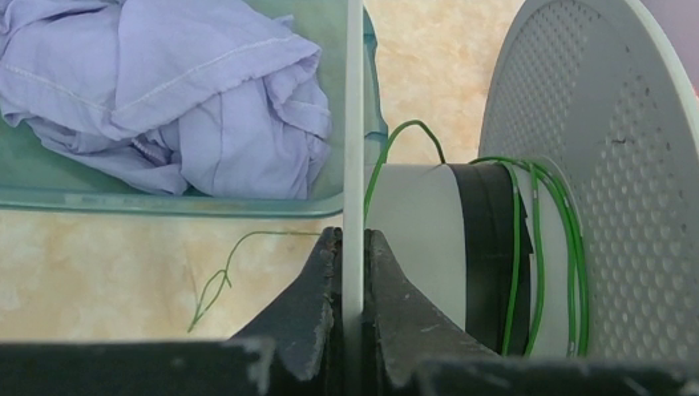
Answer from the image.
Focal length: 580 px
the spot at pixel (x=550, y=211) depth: 15 centimetres.
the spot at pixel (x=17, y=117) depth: 42 centimetres.
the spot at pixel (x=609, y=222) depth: 13 centimetres.
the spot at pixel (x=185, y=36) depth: 43 centimetres.
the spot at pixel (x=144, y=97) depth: 42 centimetres.
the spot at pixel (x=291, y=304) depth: 9 centimetres.
